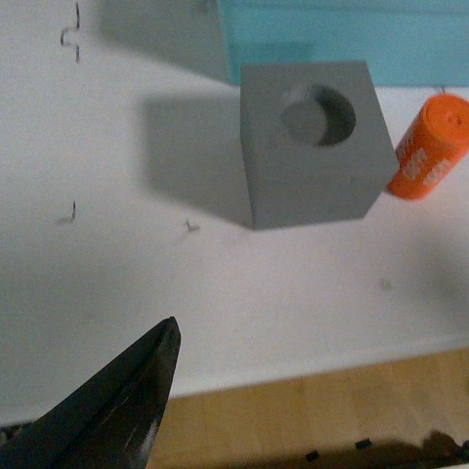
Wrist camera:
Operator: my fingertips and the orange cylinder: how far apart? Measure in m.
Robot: 0.211 m
